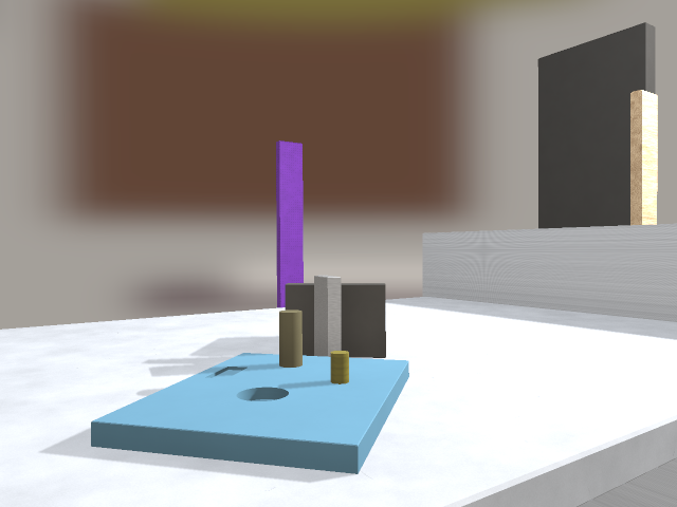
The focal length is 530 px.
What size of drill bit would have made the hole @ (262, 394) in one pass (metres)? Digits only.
0.036
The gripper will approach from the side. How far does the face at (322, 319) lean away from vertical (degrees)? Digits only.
0
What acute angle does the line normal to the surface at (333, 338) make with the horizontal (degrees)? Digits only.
0
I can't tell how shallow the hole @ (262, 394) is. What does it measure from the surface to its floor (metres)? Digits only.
0.009
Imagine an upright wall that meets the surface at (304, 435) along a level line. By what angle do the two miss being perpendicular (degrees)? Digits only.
2
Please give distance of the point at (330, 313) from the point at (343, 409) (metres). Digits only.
0.193
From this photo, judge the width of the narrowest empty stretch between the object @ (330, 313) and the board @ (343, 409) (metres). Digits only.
0.024
